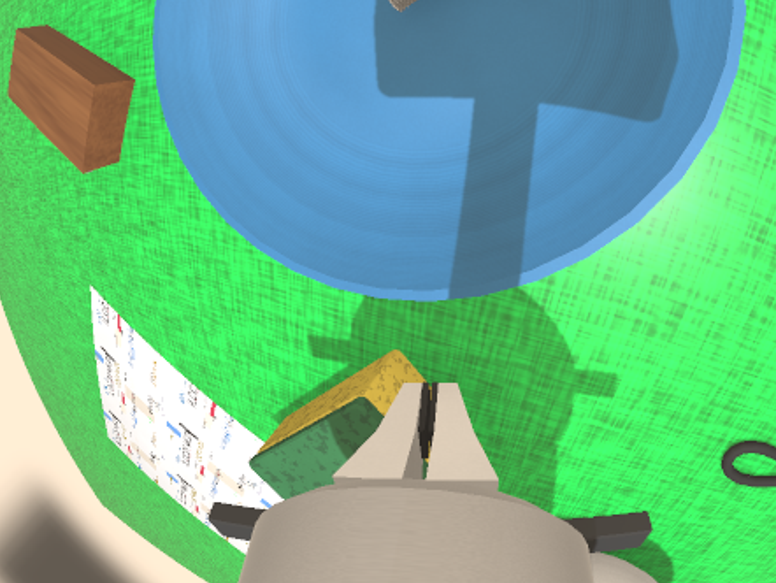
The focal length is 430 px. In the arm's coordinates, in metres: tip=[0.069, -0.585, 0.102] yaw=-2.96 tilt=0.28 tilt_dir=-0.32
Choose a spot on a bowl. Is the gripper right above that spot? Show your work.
Bowl: pixel (445, 88)
Where the gripper would land: (457, 347)
Offset right in the picture ≈ 0.000 m
Offset up in the picture ≈ 0.087 m
Picture right, in the arm's axes = (cos(yaw), sin(yaw)) = (cos(-2.96), sin(-2.96)) = (-0.984, -0.181)
Picture up, in the arm's axes = (-sin(yaw), cos(yaw)) = (0.181, -0.984)
Move = offset right × picture right + offset up × picture up = 0.000 × (-0.984, -0.181) + 0.087 × (0.181, -0.984) = (0.016, -0.086) m
Target = tip + move = (0.069, -0.585) + (0.016, -0.086) = (0.085, -0.671) m
Length of the move = √(0.016² + (-0.086)²) = 0.087 m
Lined up (within 0.02 m)? 0.087 ≥ 0.02, so no
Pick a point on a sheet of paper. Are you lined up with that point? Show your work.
Sheet of paper: pixel (172, 425)
Where the gripper would land: (457, 347)
Offset right in the picture ≈ -0.209 m
Offset up in the picture ≈ -0.097 m
Picture right, in the arm's axes = (cos(yaw), sin(yaw)) = (cos(-2.96), sin(-2.96)) = (-0.984, -0.181)
Picture up, in the arm's axes = (-sin(yaw), cos(yaw)) = (0.181, -0.984)
Move = offset right × picture right + offset up × picture up = -0.209 × (-0.984, -0.181) + (-0.097) × (0.181, -0.984) = (0.188, 0.133) m
Target = tip + move = (0.069, -0.585) + (0.188, 0.133) = (0.257, -0.452) m
Length of the move = √(0.188² + 0.133²) = 0.230 m
Lined up (within 0.02 m)? 0.230 ≥ 0.02, so no
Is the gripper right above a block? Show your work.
Block: pixel (71, 95)
Where the gripper would land: (457, 347)
Offset right in the picture ≈ -0.171 m
Offset up in the picture ≈ 0.121 m
Picture right, in the arm's axes = (cos(yaw), sin(yaw)) = (cos(-2.96), sin(-2.96)) = (-0.984, -0.181)
Picture up, in the arm's axes = (-sin(yaw), cos(yaw)) = (0.181, -0.984)
Move = offset right × picture right + offset up × picture up = -0.171 × (-0.984, -0.181) + 0.121 × (0.181, -0.984) = (0.190, -0.088) m
Target = tip + move = (0.069, -0.585) + (0.190, -0.088) = (0.259, -0.673) m
Length of the move = √(0.190² + (-0.088)²) = 0.209 m
Lined up (within 0.02 m)? 0.209 ≥ 0.02, so no
